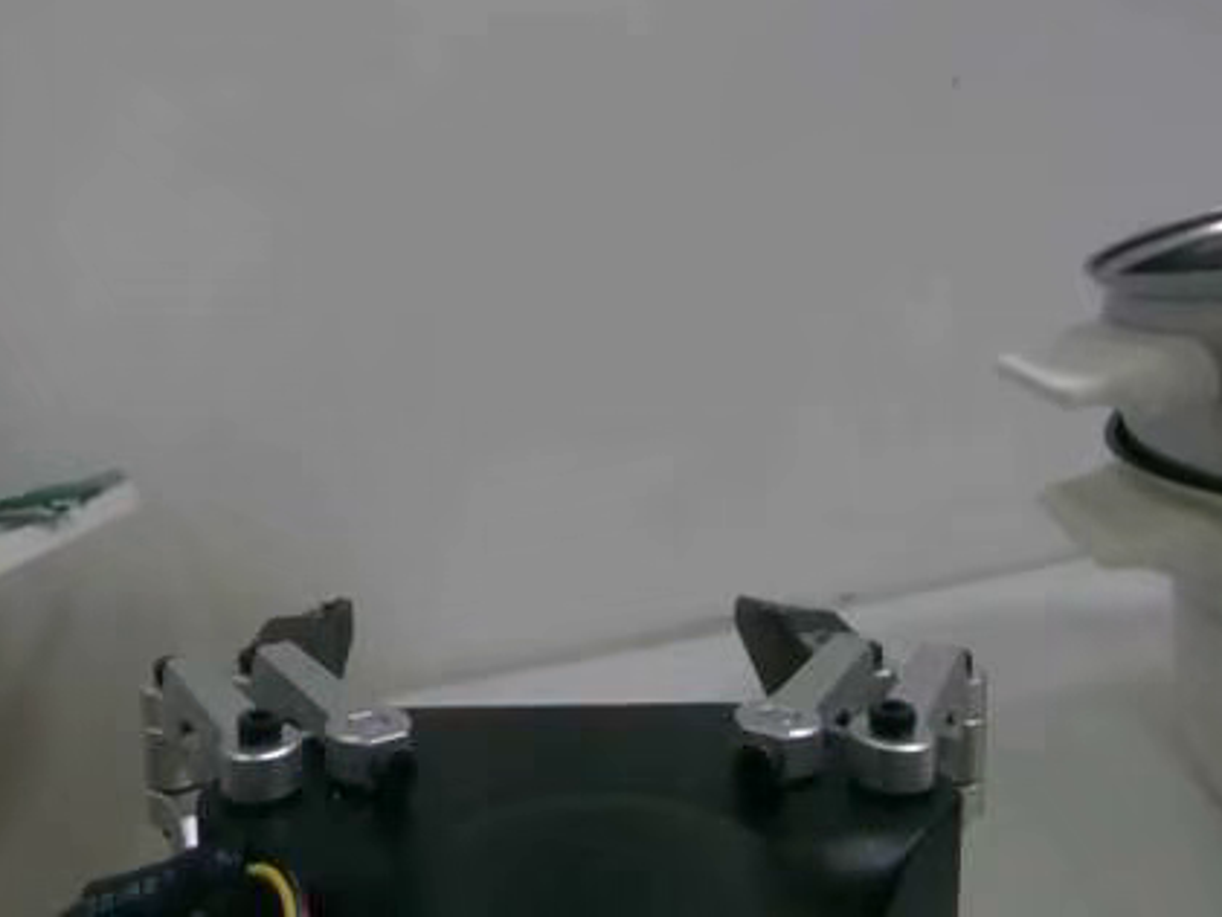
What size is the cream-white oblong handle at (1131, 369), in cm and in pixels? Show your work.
Physical size ~ 7.5 cm
Opposite edges: (999, 358), (1216, 376)
Apparent size = sqrt((1216 - 999)**2 + (376 - 358)**2) = 218 px
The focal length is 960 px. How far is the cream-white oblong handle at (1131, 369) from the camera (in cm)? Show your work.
Depth = focal length * physical size / apparent size = 960 * 7.5 / 218 = 33.0 cm
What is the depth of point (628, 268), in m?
0.656
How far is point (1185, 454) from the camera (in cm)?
32.1
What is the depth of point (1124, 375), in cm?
31.0
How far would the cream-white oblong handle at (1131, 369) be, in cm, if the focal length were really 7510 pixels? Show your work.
Depth = focal length * physical size / apparent size = 7510 * 7.5 / 218 = 258.4 cm
